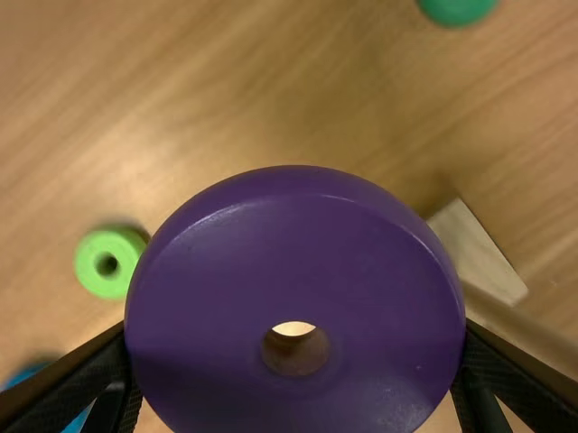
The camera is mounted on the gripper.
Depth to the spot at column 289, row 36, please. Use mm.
253 mm.
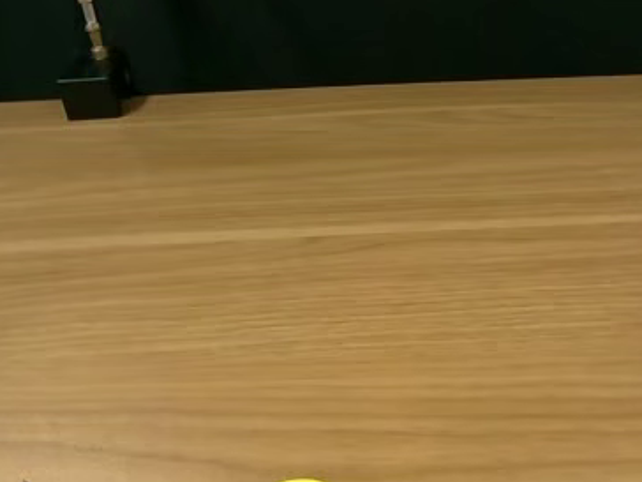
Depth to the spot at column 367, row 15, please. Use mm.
690 mm.
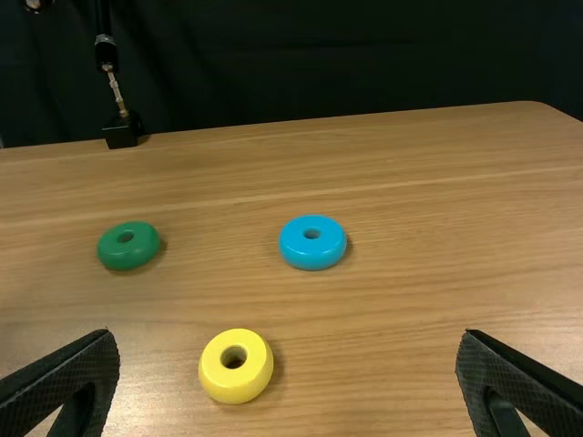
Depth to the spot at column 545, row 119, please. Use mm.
538 mm.
